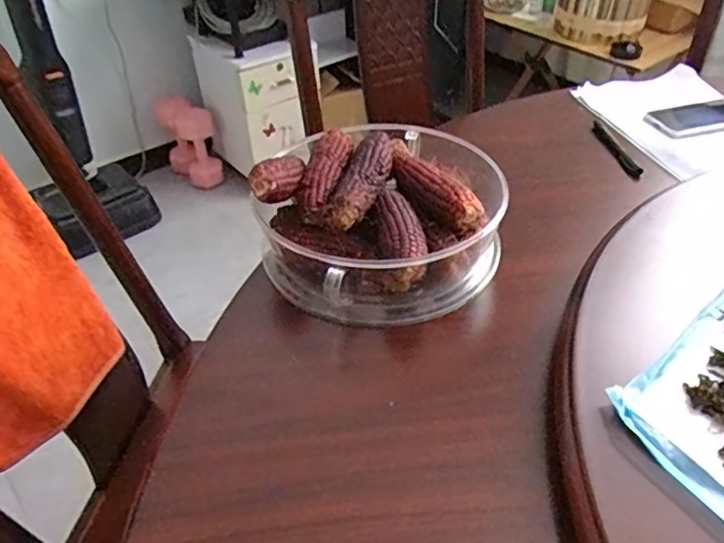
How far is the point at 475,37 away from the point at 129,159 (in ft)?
3.961

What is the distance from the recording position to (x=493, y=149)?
70.8cm

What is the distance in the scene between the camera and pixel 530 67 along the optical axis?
2006mm

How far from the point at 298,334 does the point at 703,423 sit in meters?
0.328

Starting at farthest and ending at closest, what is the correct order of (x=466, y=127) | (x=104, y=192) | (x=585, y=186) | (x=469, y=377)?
(x=104, y=192)
(x=466, y=127)
(x=585, y=186)
(x=469, y=377)

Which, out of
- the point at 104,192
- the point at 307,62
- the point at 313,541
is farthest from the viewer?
the point at 104,192

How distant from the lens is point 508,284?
22.06 inches

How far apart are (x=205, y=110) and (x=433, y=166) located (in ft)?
4.407

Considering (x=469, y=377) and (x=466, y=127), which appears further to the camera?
(x=466, y=127)

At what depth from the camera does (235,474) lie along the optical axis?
0.425 meters

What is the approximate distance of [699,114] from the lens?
78.9 centimetres

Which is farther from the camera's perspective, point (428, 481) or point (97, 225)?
point (97, 225)

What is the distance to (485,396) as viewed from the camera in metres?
0.467

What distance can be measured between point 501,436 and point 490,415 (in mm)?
20

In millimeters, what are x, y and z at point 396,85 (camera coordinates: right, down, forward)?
(63, -334, 1040)

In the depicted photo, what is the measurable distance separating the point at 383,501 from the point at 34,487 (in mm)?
1035

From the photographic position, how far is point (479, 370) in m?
0.488

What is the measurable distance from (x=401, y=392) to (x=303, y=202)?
206mm

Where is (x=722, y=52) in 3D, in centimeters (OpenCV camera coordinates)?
(112.9, -68.7, 173.7)

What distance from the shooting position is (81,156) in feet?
5.675

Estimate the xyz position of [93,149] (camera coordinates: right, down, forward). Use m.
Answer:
(-0.779, -0.358, 1.763)

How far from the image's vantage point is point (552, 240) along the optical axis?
0.603 metres

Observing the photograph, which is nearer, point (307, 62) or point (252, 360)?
point (252, 360)
